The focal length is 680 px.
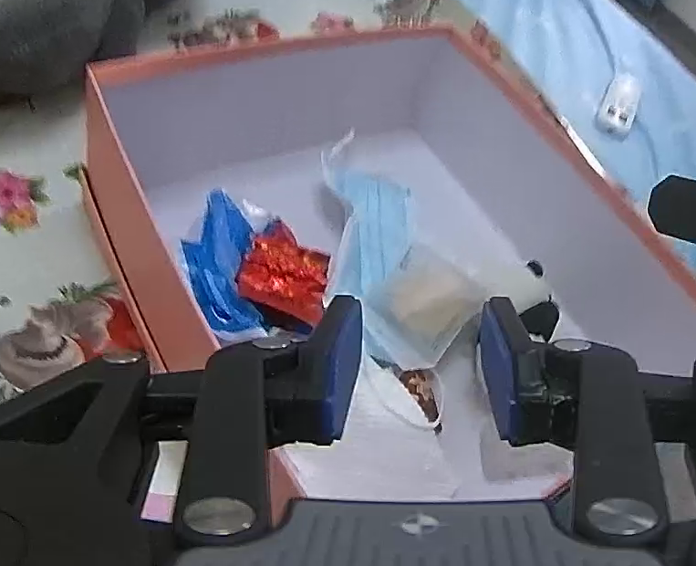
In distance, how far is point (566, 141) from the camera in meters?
0.475

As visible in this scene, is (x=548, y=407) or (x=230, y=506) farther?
(x=548, y=407)

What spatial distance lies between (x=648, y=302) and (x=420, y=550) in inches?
17.53

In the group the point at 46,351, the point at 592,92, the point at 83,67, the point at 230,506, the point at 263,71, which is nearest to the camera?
the point at 230,506

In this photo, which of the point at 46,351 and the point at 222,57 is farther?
the point at 222,57

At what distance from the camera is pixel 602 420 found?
0.080 metres

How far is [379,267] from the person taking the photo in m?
0.493

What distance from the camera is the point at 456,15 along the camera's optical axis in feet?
2.210

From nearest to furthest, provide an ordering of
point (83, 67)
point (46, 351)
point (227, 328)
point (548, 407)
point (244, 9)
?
1. point (548, 407)
2. point (227, 328)
3. point (46, 351)
4. point (83, 67)
5. point (244, 9)

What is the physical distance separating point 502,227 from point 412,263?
0.354 feet

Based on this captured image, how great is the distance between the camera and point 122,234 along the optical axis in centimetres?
40.4

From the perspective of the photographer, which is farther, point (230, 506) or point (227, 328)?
point (227, 328)

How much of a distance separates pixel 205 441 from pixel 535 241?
0.487 m

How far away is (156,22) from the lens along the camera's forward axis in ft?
2.022

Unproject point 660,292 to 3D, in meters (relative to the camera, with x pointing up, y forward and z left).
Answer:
(-0.012, 0.442, -0.216)

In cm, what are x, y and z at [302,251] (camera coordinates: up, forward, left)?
(2.1, 46.9, 3.1)

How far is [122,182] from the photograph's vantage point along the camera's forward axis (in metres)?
0.371

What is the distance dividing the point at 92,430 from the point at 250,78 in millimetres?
423

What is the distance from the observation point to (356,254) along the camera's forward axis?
1.591 feet

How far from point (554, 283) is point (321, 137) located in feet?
0.742

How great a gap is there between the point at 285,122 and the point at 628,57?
565 mm

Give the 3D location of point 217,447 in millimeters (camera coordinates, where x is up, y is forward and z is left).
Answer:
(-20, 79, 16)

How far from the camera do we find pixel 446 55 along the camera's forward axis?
54.7 centimetres
